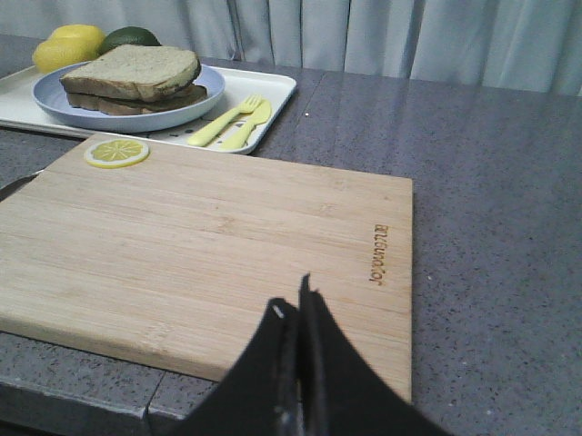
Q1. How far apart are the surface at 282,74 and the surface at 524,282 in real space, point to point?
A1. 0.517 m

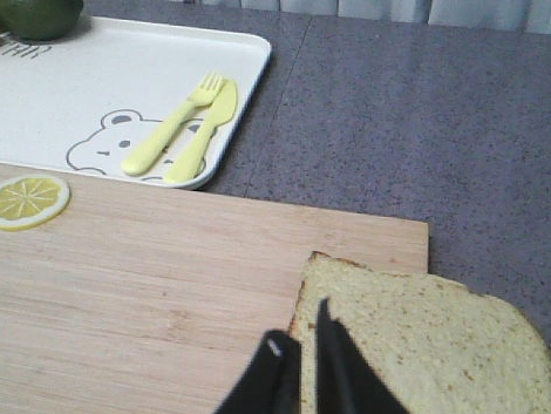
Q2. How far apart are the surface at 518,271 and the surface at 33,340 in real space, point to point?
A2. 0.309 m

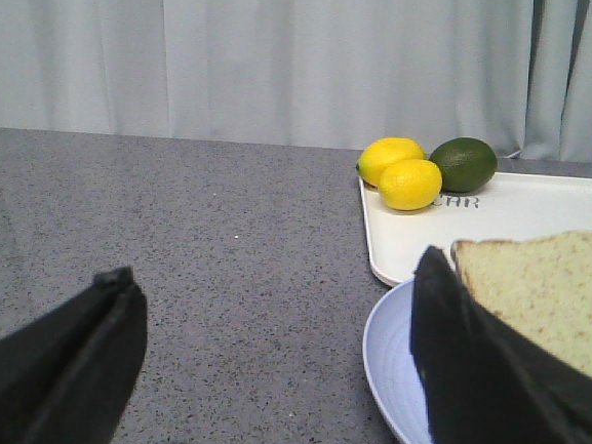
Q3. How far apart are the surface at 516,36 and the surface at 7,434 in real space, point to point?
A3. 0.745 m

